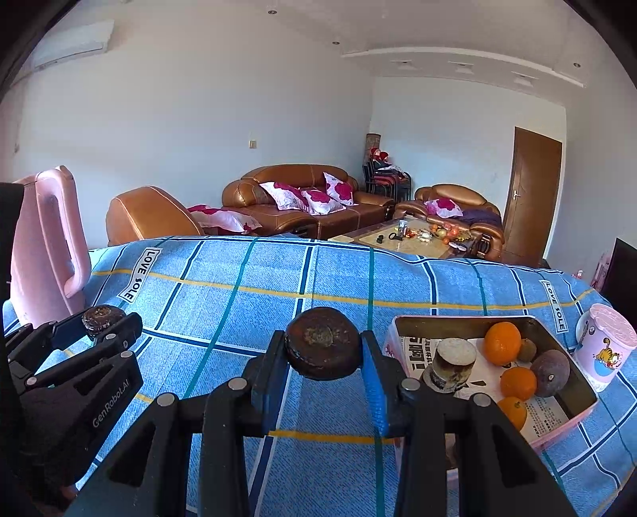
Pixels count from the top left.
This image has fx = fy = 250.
Prompt: Hey, which is nearer the camera, the point at (471,124) or the point at (284,344)?
(A) the point at (471,124)
(B) the point at (284,344)
Response: (B)

Prompt: Depth check: which is nearer the camera, the point at (152,221) or the point at (323,104)?
(A) the point at (152,221)
(B) the point at (323,104)
Response: (A)

Prompt: At what distance from the camera does the point at (264,204) appear?
(A) 1.5 m
(B) 2.2 m
(C) 3.2 m
(D) 1.0 m
Response: (B)

Prompt: Length of the straight line joining the point at (501,115) and the point at (284,344)?
(A) 4.5 m
(B) 11.0 m
(C) 7.1 m
Response: (A)

Prompt: If I'm looking through this camera, how far away is the point at (501,115)?
(A) 1.5 m
(B) 6.7 m
(C) 4.1 m
(D) 2.5 m
Response: (D)

